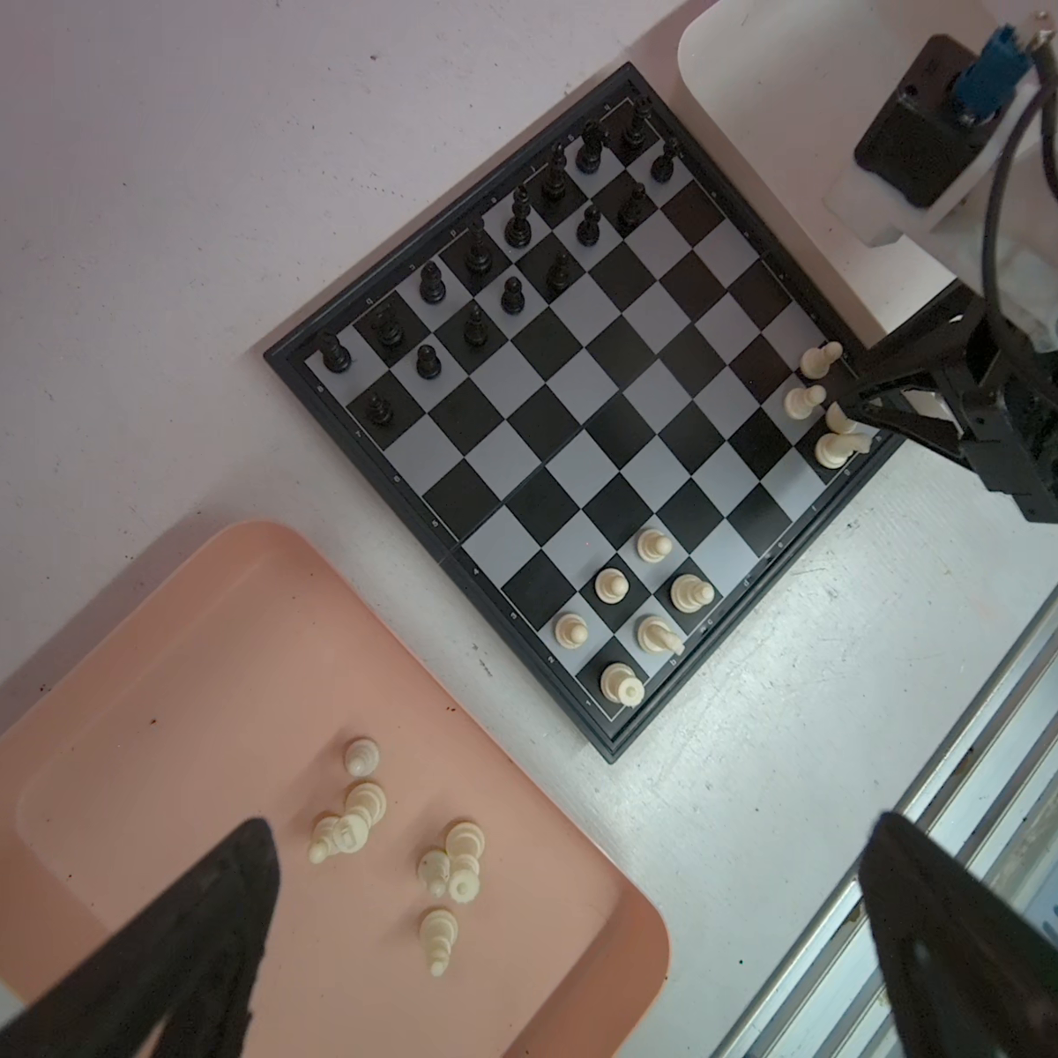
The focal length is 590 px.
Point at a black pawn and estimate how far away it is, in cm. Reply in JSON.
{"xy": [434, 292], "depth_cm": 29.4}
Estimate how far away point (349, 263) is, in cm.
31.3
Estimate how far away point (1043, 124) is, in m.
0.179
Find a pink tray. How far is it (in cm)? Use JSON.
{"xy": [193, 733], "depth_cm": 27.8}
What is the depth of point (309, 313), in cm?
30.8
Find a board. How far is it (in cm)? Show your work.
Position in the image: (599, 428)
Edges: (445, 208), (767, 587)
Size in the image = sqrt((767 - 445)**2 + (587 - 208)**2) = 497 px
Real size ~ 24.7 cm
Distance from the camera = focal length * real size / size in the image = 590 * 24.7 / 497 = 29.3 cm
